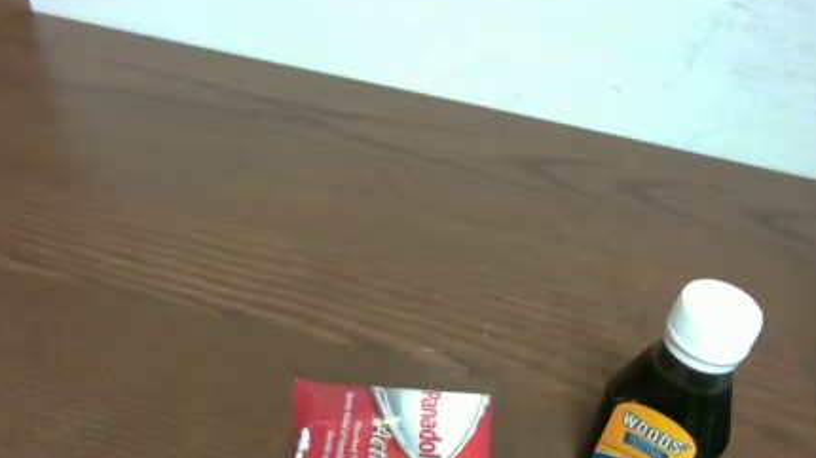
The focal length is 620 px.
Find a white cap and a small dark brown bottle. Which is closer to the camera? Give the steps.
White cap: at (714, 324), depth: about 21.4 cm
Small dark brown bottle: at (659, 439), depth: about 24.4 cm
Depths: 21.4 < 24.4
Closer: white cap
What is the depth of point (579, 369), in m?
0.345
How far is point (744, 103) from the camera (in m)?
0.554
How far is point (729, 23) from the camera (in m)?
0.515
